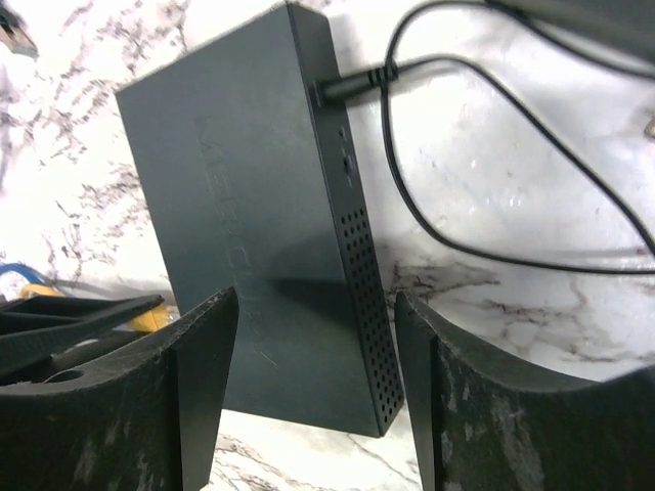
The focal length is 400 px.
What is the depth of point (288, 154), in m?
0.138
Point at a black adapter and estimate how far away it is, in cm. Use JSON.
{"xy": [247, 166], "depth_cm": 14.7}
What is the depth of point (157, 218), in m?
0.181
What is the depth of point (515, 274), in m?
0.137
